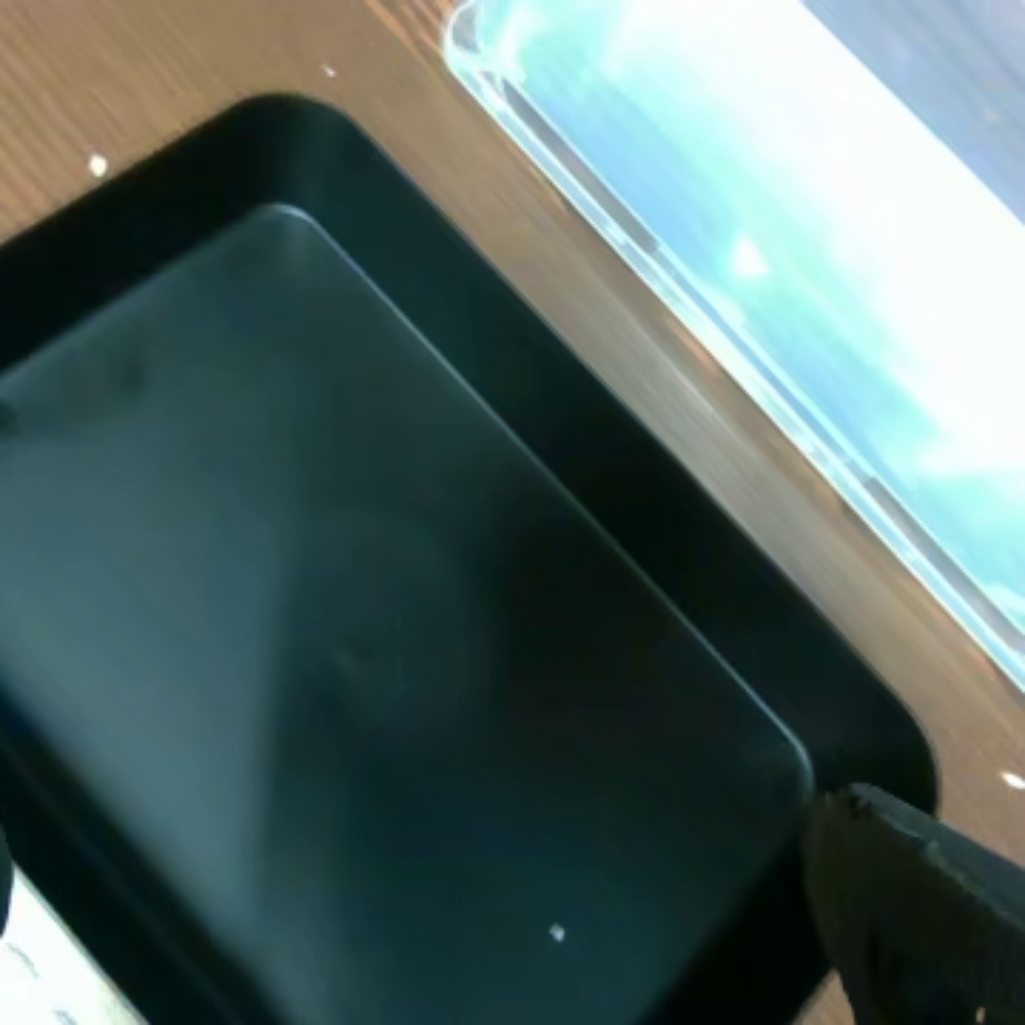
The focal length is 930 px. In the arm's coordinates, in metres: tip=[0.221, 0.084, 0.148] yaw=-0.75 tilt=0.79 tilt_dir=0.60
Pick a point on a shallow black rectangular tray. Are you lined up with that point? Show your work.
Shallow black rectangular tray: at (263, 568)
Going straight down, the gripper lands at: (260, 823)
Offset right in the picture ≈ -0.003 m
Offset up in the picture ≈ 0.067 m
Picture right, in the arm's axes = (cos(yaw), sin(yaw)) = (cos(-0.75), sin(-0.75)) = (0.732, -0.682)
Picture up, in the arm's axes = (-sin(yaw), cos(yaw)) = (0.682, 0.732)
Move = offset right × picture right + offset up × picture up = -0.003 × (0.732, -0.682) + 0.067 × (0.682, 0.732) = (0.043, 0.051) m
New position = tip + move = (0.221, 0.084) + (0.043, 0.051) = (0.264, 0.135) m
Distance to move = √(0.043² + 0.051²) = 0.067 m
Lined up (within 0.02 m)? 0.067 ≥ 0.02, so no
